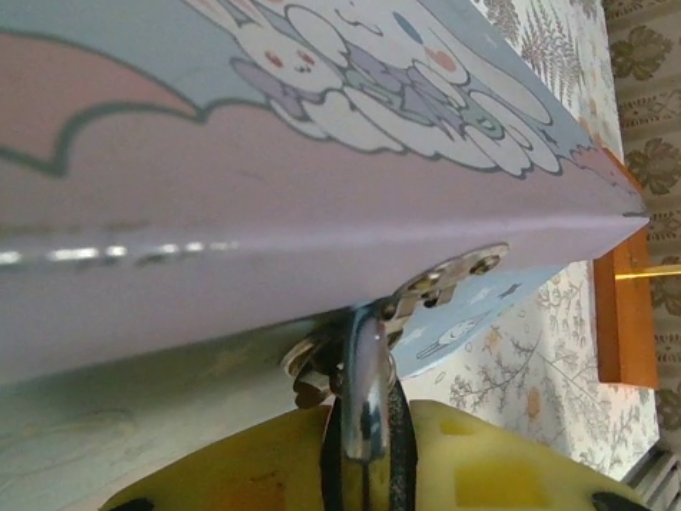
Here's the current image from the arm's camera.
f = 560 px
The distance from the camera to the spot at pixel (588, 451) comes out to four hundred twenty-seven millimetres.
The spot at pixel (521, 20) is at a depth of four hundred twenty-four millimetres.
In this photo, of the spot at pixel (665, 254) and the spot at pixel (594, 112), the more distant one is the spot at pixel (665, 254).
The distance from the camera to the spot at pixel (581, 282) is four hundred fifty-seven millimetres.
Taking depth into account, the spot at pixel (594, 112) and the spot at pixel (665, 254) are two hundred ten millimetres apart.
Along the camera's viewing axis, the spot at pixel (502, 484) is seventy-three millimetres out.
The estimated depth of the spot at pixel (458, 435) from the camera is eighty millimetres.
